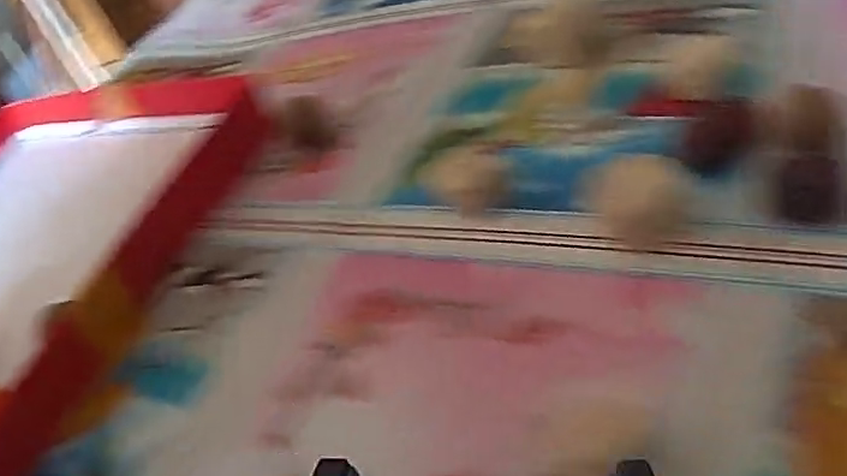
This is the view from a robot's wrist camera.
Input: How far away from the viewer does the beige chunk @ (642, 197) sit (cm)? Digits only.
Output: 19
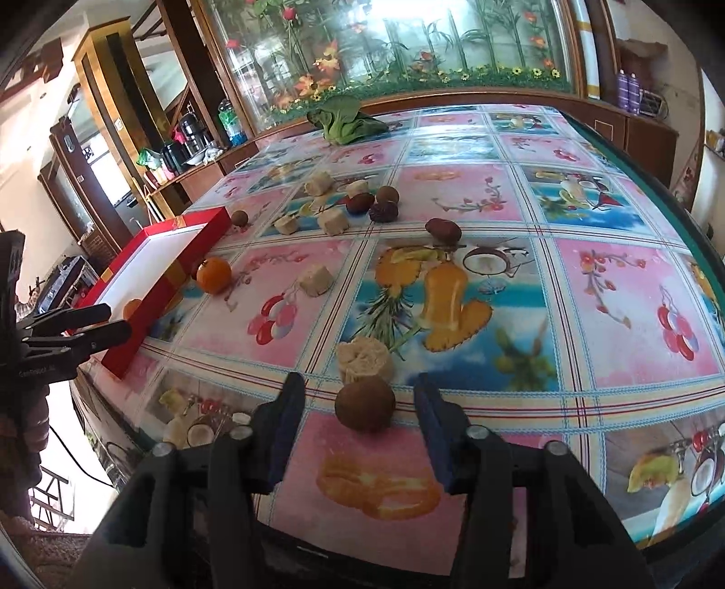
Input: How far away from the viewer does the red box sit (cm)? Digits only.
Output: 26
